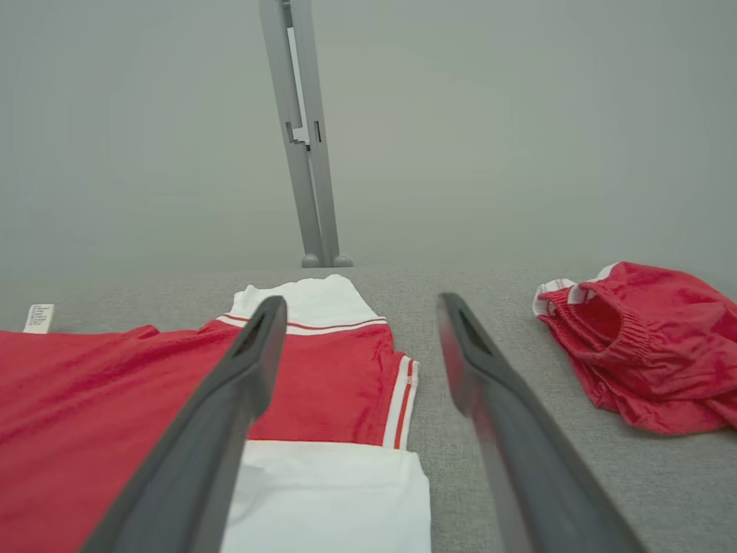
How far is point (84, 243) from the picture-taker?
83.1cm

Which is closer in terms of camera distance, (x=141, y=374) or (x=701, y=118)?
(x=141, y=374)

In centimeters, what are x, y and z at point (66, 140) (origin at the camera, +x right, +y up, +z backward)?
(-60.5, 27.3, -71.2)

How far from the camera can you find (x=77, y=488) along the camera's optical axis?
0.747 ft

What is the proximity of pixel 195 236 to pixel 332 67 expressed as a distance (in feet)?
1.462

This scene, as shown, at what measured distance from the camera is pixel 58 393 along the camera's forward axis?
0.291 meters

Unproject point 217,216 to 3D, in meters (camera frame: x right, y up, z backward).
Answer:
(-0.312, 0.123, -0.771)

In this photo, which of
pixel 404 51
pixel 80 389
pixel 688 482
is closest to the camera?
pixel 688 482

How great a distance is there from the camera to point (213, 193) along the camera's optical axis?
0.744 meters

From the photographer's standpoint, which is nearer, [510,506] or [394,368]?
[510,506]

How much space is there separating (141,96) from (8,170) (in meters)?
0.393

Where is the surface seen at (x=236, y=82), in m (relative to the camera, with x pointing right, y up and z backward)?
(-0.226, 0.334, -0.636)

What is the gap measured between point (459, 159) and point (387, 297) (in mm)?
370

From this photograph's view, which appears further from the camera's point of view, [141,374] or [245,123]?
[245,123]

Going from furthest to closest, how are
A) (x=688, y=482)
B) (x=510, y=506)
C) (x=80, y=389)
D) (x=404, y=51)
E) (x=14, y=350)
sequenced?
1. (x=404, y=51)
2. (x=14, y=350)
3. (x=80, y=389)
4. (x=688, y=482)
5. (x=510, y=506)

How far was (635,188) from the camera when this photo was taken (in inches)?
25.80

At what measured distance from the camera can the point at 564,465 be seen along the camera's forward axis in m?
0.062

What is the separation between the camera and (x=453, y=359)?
93mm

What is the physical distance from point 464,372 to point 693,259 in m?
0.846

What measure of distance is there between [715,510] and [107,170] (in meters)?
0.959

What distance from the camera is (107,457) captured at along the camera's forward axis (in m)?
0.244

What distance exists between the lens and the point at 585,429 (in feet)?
0.815

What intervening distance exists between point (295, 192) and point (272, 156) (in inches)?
3.06
